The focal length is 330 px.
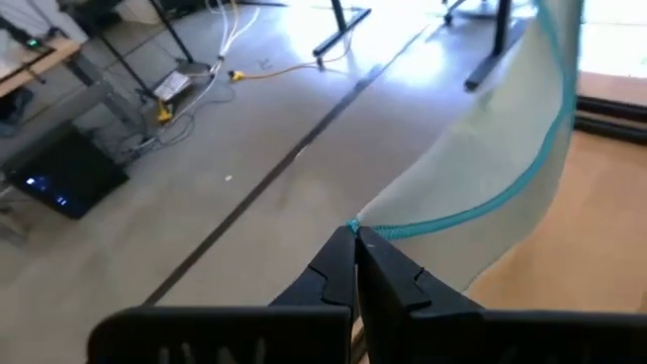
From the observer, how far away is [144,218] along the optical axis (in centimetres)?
203.8

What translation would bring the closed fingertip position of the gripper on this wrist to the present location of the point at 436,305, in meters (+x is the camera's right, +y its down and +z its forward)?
(0.009, 0.002, -0.052)

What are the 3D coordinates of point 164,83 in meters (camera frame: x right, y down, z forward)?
(-1.389, -0.872, 2.784)

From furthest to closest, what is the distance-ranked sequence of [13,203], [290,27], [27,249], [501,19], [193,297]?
[290,27], [13,203], [27,249], [501,19], [193,297]

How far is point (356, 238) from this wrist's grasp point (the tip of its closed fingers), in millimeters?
17

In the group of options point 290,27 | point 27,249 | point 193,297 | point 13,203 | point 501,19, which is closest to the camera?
point 193,297

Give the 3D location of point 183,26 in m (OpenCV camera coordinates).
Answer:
(-1.773, -1.965, 4.024)

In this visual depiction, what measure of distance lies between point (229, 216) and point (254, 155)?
0.47 meters

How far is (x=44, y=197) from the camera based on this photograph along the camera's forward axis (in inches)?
81.71

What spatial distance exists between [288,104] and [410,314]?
2434 millimetres

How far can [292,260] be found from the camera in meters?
1.54

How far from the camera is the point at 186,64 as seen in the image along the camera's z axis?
297.3cm

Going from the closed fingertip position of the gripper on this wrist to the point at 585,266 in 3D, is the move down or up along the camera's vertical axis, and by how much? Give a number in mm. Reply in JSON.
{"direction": "down", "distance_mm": 93}

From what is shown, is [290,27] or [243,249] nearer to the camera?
[243,249]

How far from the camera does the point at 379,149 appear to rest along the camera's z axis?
72.56 inches

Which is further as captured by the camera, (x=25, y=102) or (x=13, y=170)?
(x=25, y=102)

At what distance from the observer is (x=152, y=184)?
87.87 inches

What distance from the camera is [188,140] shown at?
244.8 centimetres

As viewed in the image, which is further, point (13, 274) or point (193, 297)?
point (13, 274)

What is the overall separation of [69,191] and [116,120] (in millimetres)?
870

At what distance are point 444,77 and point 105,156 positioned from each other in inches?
91.54

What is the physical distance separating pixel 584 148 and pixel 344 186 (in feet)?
4.04

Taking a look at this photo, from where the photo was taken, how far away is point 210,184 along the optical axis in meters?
2.06

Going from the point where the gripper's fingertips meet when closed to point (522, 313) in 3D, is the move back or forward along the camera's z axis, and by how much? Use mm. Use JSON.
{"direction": "back", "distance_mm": 74}

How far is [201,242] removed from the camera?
1.78 meters

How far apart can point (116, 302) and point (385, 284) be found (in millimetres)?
2042

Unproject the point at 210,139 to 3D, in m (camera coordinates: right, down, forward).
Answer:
(-0.842, -0.337, 2.379)
